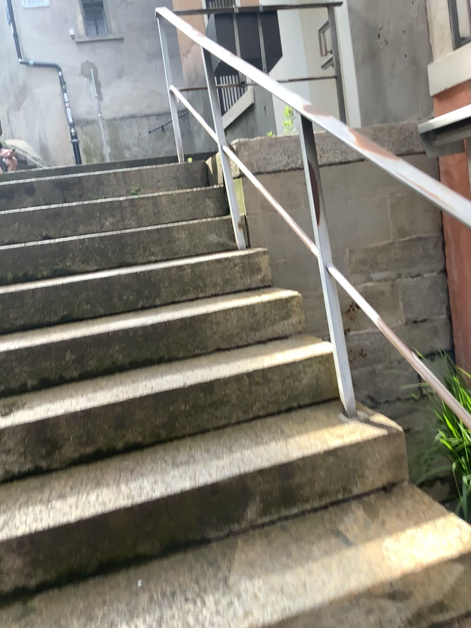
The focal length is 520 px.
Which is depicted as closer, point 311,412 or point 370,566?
point 370,566

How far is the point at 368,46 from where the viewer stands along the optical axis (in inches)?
125

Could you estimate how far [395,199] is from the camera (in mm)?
2752

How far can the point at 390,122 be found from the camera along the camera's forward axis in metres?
3.01

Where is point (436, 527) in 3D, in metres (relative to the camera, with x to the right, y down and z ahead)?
(0.50, 0.54, 1.29)

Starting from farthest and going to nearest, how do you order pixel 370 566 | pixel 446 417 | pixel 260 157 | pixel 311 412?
pixel 260 157 > pixel 446 417 > pixel 311 412 > pixel 370 566

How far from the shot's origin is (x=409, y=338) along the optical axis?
2.93 metres

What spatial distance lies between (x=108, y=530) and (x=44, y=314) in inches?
40.4

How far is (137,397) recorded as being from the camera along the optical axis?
1.59 metres

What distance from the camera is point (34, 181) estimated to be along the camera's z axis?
2986 millimetres

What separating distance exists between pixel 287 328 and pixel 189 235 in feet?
2.66

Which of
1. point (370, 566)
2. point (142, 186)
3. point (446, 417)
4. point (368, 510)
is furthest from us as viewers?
point (142, 186)

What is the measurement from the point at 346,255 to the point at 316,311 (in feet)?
1.17

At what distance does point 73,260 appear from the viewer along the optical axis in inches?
91.6

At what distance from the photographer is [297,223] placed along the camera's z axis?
2611 mm

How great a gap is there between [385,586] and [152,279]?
1.45 m

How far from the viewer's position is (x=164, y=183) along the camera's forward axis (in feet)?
10.1

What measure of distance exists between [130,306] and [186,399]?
642 millimetres

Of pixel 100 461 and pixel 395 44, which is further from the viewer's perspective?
pixel 395 44

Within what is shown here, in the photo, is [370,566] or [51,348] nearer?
[370,566]

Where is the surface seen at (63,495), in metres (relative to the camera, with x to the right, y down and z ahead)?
(-0.45, 0.50, 1.38)

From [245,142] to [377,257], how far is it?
0.92m

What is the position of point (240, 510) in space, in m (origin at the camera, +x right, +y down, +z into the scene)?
(0.02, 0.54, 1.38)
